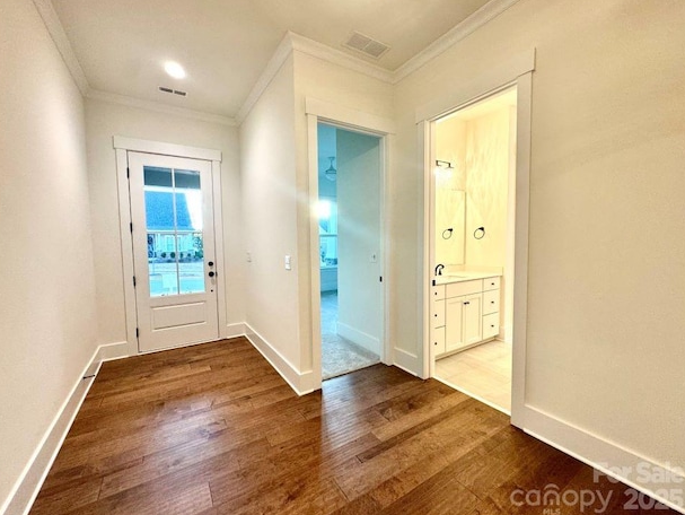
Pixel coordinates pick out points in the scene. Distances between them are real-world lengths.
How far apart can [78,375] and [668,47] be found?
441 cm

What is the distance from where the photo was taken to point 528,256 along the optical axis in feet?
6.12

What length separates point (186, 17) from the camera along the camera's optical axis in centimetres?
208

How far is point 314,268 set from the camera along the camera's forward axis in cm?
246

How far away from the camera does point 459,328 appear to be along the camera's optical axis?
10.5 ft

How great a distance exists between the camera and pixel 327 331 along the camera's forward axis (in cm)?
415

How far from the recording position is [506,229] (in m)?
3.54

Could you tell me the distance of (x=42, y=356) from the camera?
5.83 feet

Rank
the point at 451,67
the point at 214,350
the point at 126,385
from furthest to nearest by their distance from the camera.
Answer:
the point at 214,350
the point at 126,385
the point at 451,67

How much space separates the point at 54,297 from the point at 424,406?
2.81 metres

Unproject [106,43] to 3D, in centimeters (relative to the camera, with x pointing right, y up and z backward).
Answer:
(-191, 173, -237)

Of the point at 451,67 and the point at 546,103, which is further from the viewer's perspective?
the point at 451,67

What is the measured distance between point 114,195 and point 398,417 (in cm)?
373

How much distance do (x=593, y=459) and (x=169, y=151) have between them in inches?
184

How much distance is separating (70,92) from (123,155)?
74cm

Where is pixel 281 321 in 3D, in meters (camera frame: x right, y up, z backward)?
(-0.60, -0.63, -2.84)

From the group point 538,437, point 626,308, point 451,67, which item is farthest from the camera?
point 451,67

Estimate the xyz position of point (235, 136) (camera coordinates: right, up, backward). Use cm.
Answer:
(-145, 165, -393)

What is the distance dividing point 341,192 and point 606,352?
2945 millimetres

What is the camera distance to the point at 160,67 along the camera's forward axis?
106 inches

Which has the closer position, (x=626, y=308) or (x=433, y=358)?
(x=626, y=308)

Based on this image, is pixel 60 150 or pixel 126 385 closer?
pixel 60 150

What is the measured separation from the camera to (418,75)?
2588 mm
